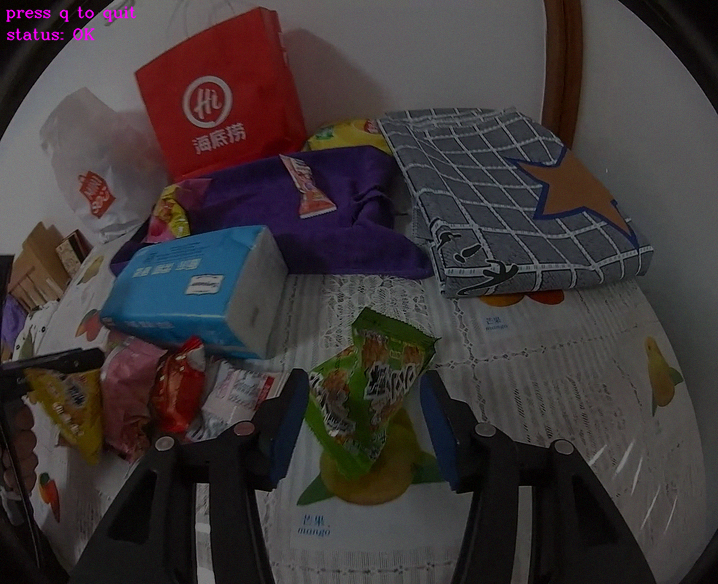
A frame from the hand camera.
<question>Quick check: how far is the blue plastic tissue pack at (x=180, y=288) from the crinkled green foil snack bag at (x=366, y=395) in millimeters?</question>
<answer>134 mm</answer>
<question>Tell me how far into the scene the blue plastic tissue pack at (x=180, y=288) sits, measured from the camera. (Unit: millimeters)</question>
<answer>151 mm</answer>
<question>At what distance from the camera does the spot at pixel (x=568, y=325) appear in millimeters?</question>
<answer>167 mm</answer>
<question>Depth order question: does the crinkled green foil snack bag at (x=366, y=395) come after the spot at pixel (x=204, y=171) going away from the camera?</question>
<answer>No</answer>
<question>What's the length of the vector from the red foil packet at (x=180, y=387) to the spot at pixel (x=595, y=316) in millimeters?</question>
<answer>308 mm</answer>
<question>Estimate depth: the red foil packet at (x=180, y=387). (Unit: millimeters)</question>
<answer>138 mm</answer>
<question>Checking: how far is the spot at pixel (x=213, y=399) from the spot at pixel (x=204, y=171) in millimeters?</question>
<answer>381 mm</answer>
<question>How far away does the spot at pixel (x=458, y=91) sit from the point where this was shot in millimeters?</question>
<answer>354 mm</answer>
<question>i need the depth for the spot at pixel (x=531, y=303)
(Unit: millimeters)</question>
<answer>185 mm</answer>
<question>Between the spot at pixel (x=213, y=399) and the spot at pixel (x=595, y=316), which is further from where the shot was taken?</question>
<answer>The spot at pixel (x=595, y=316)</answer>
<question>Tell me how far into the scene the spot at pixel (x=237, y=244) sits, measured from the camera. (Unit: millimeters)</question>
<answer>170 mm</answer>
